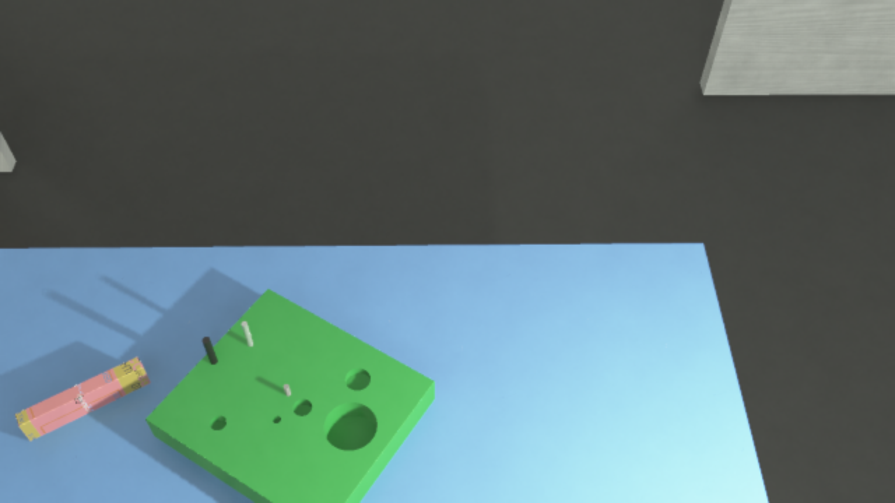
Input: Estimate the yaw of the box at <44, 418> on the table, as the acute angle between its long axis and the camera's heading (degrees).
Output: 57
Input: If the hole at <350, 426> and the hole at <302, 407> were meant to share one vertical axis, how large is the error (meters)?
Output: 0.053
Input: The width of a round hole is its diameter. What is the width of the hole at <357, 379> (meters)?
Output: 0.026
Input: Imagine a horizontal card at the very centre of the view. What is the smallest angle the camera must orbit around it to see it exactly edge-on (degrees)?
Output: 51
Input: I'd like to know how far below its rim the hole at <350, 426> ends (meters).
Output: 0.028
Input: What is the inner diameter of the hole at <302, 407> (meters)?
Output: 0.019
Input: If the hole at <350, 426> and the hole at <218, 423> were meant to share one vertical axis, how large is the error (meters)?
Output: 0.130
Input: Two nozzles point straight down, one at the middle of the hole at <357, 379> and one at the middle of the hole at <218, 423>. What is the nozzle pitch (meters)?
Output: 0.142
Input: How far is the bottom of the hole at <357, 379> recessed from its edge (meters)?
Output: 0.010
